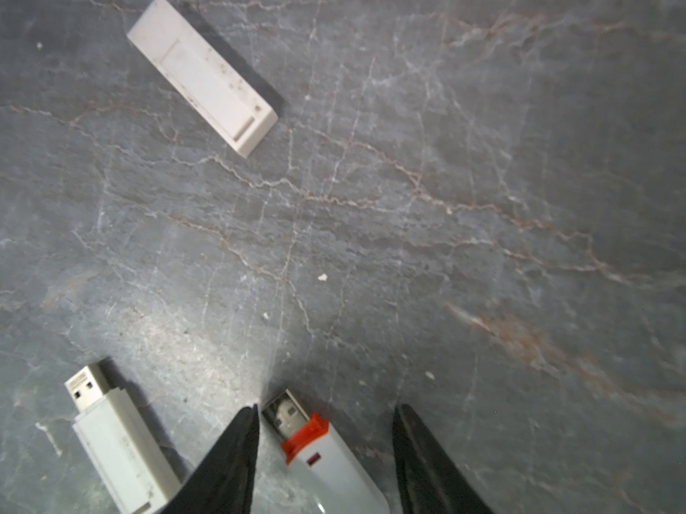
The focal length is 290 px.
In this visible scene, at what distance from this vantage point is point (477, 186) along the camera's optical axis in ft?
0.315

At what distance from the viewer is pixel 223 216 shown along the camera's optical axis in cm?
10.0

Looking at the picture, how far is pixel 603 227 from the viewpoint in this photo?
94 mm

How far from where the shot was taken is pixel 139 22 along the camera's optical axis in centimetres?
9.4

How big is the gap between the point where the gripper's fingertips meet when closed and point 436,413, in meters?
0.036

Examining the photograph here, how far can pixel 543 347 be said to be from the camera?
0.096 meters

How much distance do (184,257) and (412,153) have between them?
3.42 inches

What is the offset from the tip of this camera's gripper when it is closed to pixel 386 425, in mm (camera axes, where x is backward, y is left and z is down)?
(-3, -20, 3)

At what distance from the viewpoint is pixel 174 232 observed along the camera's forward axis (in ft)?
0.332

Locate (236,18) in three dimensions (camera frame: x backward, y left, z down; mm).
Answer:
(-99, 38, -79)

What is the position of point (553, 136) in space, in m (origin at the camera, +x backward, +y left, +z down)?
(-0.095, -0.066, -0.035)

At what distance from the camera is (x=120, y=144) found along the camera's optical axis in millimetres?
102

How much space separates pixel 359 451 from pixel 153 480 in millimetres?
71

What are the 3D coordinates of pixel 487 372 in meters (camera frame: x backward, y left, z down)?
(-0.097, -0.046, 0.035)

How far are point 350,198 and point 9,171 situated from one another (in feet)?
0.438

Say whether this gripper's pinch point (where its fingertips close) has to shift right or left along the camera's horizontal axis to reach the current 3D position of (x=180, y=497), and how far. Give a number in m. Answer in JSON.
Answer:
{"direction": "left", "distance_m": 0.028}

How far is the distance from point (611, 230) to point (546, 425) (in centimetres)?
6.0

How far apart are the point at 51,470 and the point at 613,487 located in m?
0.198

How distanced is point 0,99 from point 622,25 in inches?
8.67

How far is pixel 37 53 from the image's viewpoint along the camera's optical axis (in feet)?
0.337

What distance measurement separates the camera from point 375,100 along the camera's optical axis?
3.82 inches

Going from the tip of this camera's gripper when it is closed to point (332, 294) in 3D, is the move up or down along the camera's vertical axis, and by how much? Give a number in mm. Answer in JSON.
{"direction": "up", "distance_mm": 38}
